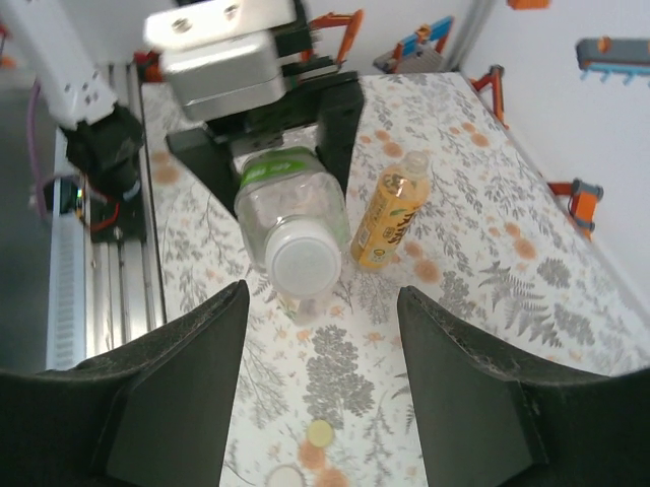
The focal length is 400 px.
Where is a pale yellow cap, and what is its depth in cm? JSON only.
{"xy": [321, 433], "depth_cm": 46.4}
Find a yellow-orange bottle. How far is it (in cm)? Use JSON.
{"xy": [390, 210], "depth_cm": 47.3}
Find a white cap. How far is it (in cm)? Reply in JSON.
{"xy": [301, 264], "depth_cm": 16.7}
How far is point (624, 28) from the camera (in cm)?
63.8
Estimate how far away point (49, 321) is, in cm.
48.2
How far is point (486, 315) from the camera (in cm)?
59.1
